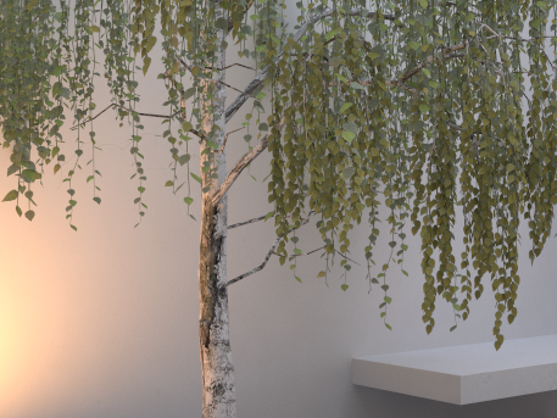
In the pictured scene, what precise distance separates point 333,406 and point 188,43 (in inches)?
86.4

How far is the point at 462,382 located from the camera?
3.48 meters

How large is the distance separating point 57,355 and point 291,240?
848 millimetres

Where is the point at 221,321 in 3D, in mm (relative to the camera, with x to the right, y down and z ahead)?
(-161, 342, 3173)

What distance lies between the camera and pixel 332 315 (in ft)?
13.2

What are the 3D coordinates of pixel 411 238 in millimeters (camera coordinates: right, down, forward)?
(555, 122, 4224)

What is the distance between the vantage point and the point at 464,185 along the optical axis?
2452 millimetres

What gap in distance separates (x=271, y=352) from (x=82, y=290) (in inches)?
29.9

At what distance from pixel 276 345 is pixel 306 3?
4.31 ft

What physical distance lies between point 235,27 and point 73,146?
138 cm

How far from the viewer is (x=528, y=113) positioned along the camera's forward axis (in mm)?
2837

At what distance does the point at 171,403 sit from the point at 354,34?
1.74 m

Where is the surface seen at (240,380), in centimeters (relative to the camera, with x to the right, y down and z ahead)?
(-12, 64, 383)

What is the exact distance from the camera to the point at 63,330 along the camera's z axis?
139 inches

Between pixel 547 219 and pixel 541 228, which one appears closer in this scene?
pixel 547 219

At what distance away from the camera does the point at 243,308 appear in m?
3.85

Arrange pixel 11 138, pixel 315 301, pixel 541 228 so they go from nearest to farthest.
pixel 541 228, pixel 11 138, pixel 315 301

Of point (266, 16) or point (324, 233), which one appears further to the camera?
point (324, 233)

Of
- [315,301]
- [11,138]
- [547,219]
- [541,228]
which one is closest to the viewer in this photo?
[547,219]

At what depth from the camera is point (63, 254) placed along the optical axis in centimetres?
353

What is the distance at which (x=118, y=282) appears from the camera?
3.62m

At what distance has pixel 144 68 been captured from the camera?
2.36m

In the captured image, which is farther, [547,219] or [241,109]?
[241,109]
